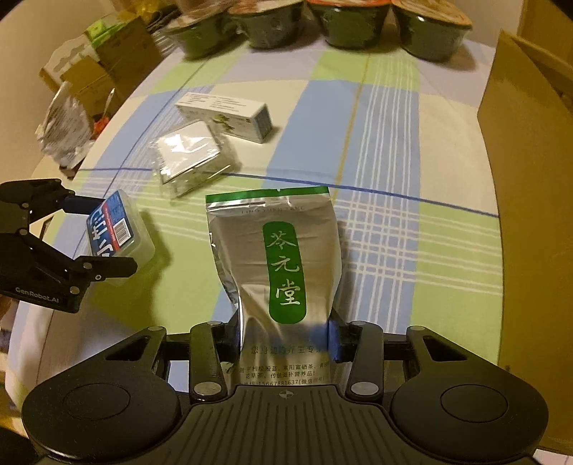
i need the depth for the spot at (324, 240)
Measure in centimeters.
Depth: 12.9 cm.

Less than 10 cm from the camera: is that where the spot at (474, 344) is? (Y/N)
N.

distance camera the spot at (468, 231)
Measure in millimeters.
Its depth is about 198 mm.

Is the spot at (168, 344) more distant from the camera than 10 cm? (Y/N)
N.

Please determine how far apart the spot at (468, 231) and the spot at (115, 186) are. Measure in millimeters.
416 mm

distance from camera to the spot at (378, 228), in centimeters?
About 21.6 cm.

